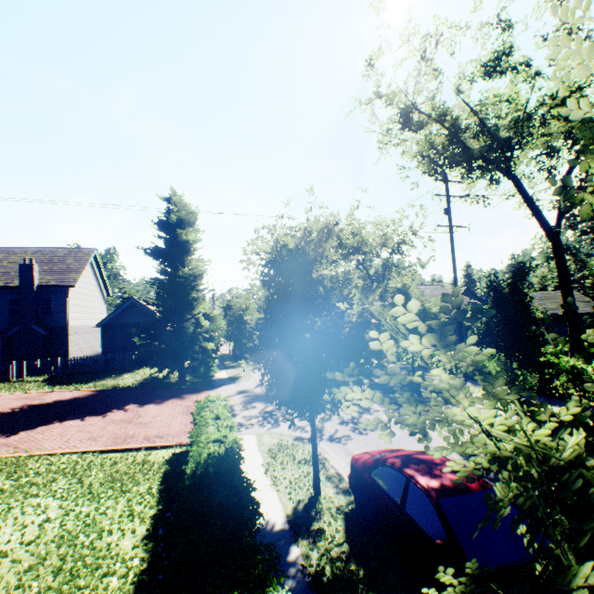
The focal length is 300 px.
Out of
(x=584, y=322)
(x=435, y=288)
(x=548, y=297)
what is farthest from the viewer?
(x=435, y=288)

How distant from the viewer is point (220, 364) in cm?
3150

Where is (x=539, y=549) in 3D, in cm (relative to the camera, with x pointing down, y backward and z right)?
(91, -106, 87)

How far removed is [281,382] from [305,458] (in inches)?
150

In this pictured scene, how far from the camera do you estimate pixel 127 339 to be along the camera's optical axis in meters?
26.1

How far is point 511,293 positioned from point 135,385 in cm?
2327

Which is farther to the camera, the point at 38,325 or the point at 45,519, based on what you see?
the point at 38,325

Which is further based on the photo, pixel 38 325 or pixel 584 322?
pixel 38 325

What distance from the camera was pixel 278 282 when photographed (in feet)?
24.5

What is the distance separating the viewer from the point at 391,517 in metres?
5.49

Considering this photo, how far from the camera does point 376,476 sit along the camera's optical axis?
6.26 m

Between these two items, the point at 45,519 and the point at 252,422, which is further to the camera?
the point at 252,422

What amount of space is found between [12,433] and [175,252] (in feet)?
43.6

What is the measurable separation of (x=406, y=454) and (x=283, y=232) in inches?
259

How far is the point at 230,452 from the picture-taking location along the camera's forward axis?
684 centimetres

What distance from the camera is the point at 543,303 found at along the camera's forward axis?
90.7 ft

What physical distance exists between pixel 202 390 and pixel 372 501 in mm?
16451

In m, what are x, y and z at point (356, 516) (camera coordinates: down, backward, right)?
(5.03, -6.81, 1.37)

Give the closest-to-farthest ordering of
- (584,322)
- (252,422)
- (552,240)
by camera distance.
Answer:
(584,322) → (252,422) → (552,240)

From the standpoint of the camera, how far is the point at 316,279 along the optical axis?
7.80m

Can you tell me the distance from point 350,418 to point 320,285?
789cm

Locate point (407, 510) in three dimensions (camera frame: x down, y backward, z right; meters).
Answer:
(3.78, -5.24, 1.96)

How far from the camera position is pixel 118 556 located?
19.1 ft
